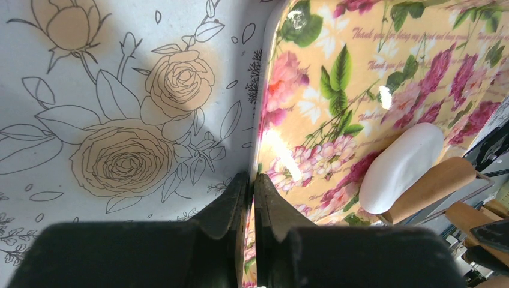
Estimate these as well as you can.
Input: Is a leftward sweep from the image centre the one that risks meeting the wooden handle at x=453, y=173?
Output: no
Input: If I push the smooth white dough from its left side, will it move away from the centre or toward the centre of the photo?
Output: away from the centre
